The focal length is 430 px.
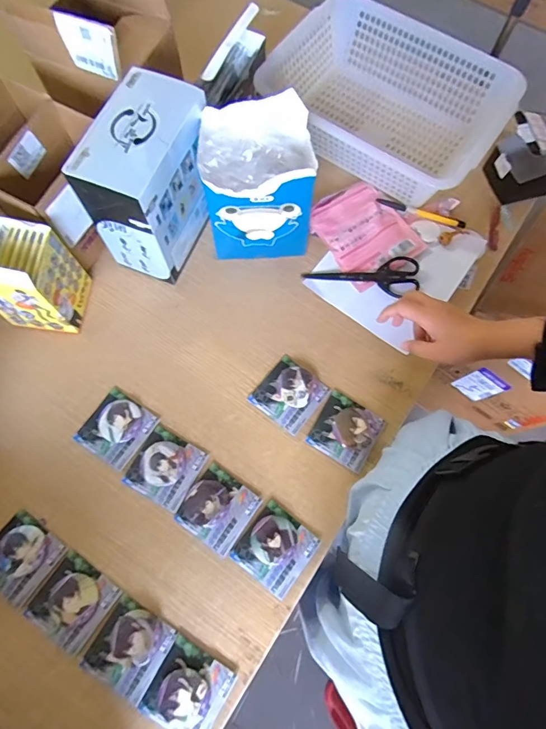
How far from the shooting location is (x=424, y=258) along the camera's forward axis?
65.5 centimetres

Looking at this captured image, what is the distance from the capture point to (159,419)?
585mm

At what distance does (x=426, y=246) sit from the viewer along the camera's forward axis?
66.2 centimetres

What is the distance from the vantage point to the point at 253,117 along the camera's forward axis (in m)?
0.544

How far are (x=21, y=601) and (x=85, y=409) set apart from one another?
239mm

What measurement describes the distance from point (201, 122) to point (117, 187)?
150 millimetres

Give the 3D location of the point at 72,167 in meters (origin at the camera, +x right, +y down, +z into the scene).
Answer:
(-0.225, -0.222, 0.482)

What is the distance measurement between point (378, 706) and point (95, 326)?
1.836ft

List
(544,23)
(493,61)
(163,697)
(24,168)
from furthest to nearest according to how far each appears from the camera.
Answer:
(544,23) > (493,61) > (24,168) > (163,697)

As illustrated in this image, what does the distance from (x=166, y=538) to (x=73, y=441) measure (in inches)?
7.10

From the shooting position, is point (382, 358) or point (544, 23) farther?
point (544, 23)

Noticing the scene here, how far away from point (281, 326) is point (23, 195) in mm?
400

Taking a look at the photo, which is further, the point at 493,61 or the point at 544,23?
the point at 544,23

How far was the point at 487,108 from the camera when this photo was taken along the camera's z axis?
0.684 metres

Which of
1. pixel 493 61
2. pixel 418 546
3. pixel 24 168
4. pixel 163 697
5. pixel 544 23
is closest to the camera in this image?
pixel 418 546

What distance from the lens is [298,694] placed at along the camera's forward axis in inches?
42.45

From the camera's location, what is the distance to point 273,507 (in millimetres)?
548

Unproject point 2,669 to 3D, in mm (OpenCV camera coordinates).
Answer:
(-316, 357, 502)

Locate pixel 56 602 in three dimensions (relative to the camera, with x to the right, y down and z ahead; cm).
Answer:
(-25.6, 28.1, 50.8)

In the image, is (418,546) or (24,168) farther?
(24,168)

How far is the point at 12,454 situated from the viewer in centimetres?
57.5

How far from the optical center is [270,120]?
54.4 centimetres

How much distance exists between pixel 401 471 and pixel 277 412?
0.652 feet
